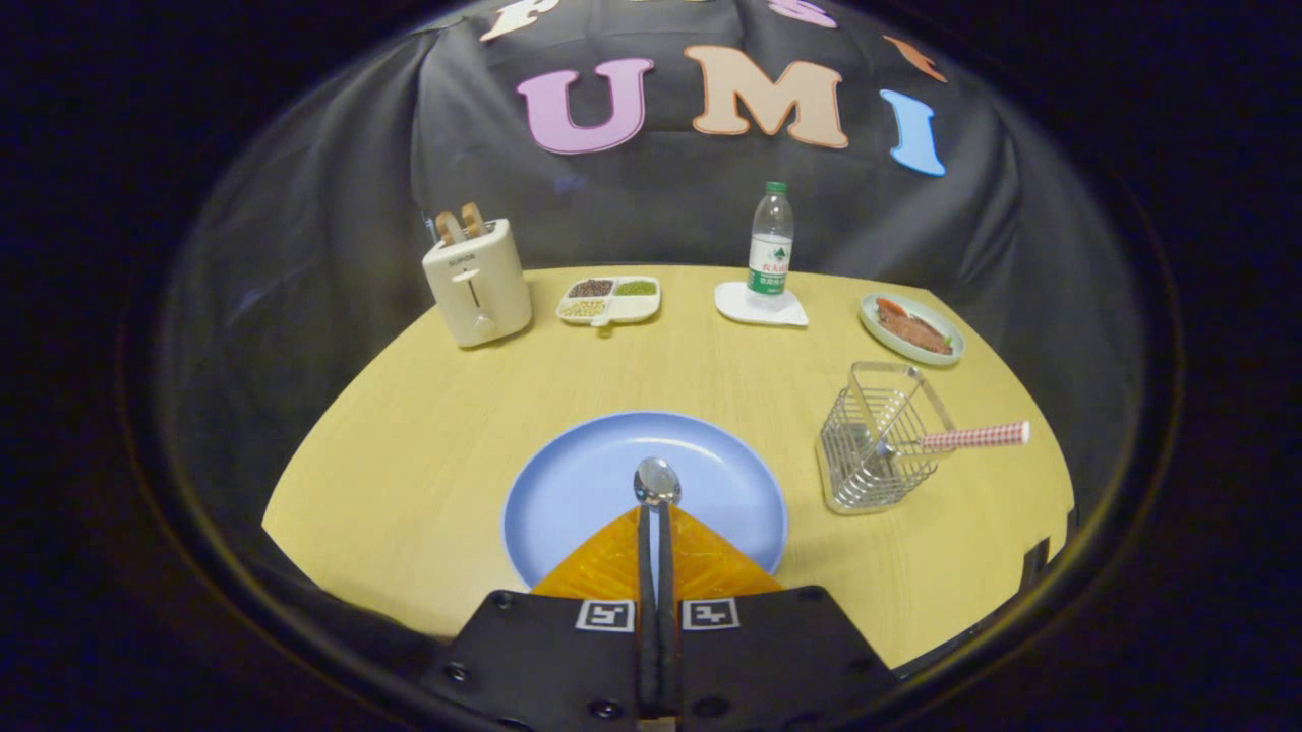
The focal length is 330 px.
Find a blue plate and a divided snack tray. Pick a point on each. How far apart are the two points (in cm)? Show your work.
Blue plate: pixel (572, 489), depth: about 24.7 cm
Divided snack tray: pixel (607, 308), depth: about 47.6 cm
Difference in the image plane: about 22.0 cm
Depth difference = 47.6 - 24.7 = 22.9 cm
Distance = sqrt(difference in the image plane^2 + depth difference^2) = sqrt(22.0^2 + 22.9^2) = 31.8 cm
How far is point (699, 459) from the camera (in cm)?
26.9
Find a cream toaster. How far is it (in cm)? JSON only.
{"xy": [472, 260], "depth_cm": 35.2}
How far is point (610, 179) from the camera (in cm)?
58.7
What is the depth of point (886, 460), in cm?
16.9
